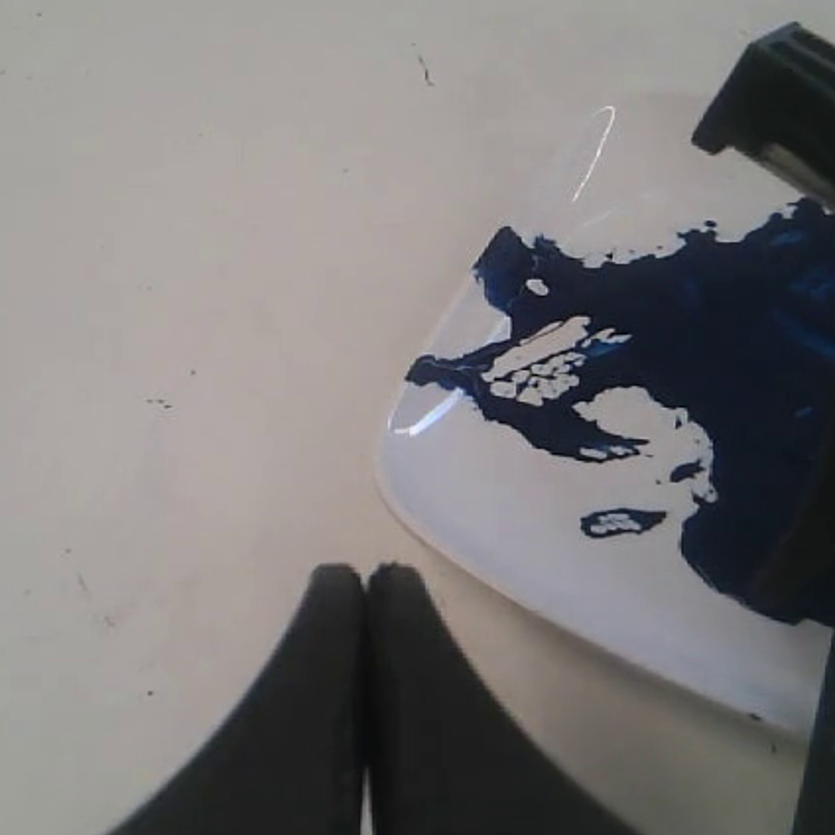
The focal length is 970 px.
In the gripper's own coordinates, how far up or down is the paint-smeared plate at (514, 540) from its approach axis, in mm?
65 down
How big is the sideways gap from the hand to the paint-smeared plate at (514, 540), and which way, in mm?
43 to the right
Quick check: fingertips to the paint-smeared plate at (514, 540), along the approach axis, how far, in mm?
135
